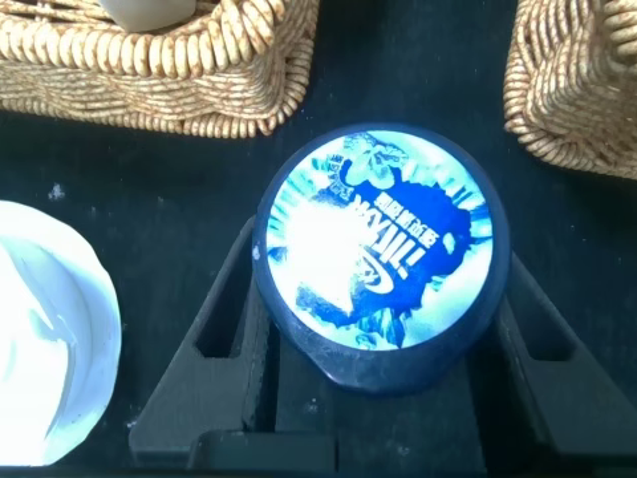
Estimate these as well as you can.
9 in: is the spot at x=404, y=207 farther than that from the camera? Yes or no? No
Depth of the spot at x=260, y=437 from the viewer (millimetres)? 68
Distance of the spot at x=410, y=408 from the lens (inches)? 6.0
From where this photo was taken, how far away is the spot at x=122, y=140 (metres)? 0.162
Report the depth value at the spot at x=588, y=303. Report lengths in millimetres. 150
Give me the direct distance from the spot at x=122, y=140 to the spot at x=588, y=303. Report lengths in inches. 7.1
